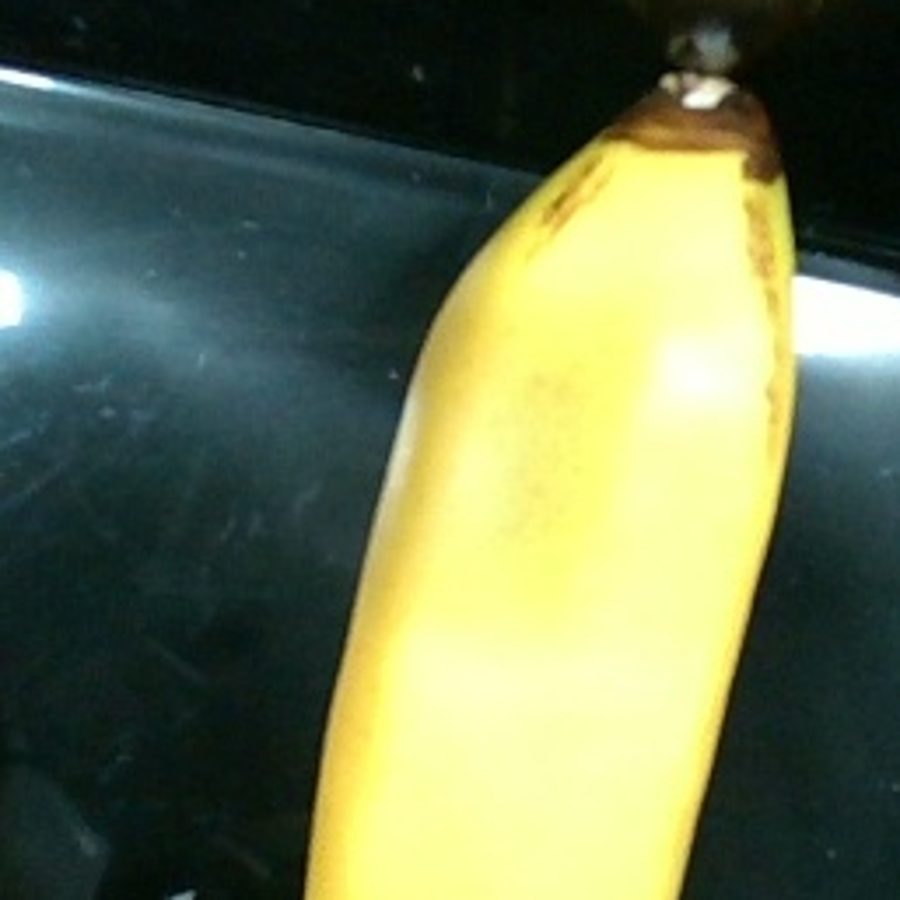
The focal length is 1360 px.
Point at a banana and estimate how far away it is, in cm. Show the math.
Position in the image: (576, 506)
Edges: (336, 680), (711, 754)
Size in the image = sqrt((711 - 336)^2 + (754 - 680)^2) = 382 px
Physical size: about 3.6 cm
Distance = focal length * physical size / size in the image = 1360 * 3.6 / 382 = 12.8 cm
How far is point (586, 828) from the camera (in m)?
0.124
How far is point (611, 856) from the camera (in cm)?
12.6
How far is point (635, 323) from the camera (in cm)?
11.7
